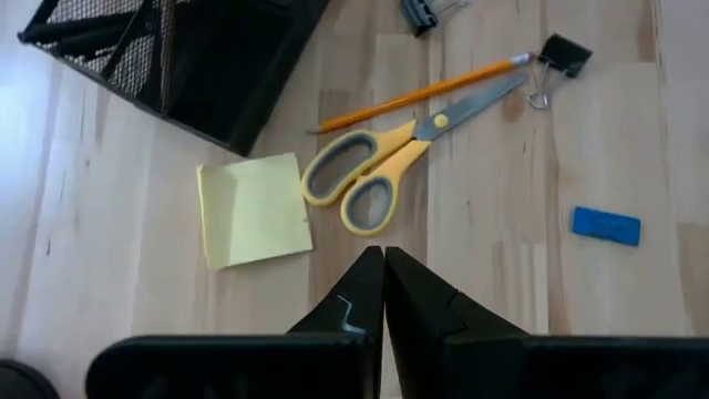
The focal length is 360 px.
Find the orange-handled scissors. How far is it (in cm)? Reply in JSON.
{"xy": [404, 142], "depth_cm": 27.4}
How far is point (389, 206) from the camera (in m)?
0.265
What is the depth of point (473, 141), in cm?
27.5
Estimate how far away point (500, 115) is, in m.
0.277
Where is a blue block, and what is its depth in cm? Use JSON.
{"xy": [594, 223], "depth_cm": 25.7}
